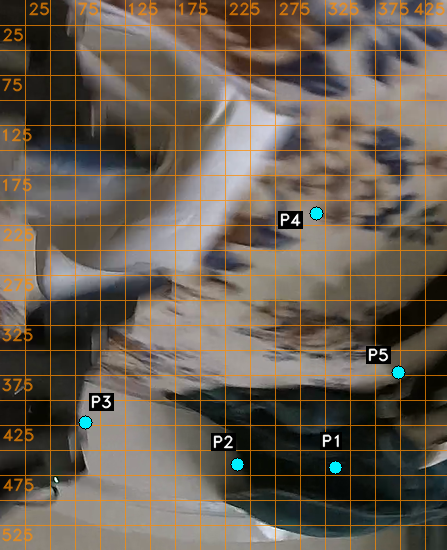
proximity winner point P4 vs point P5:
point P4
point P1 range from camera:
0.614 metres
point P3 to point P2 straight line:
0.474 metres
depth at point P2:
0.933 metres
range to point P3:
0.825 metres
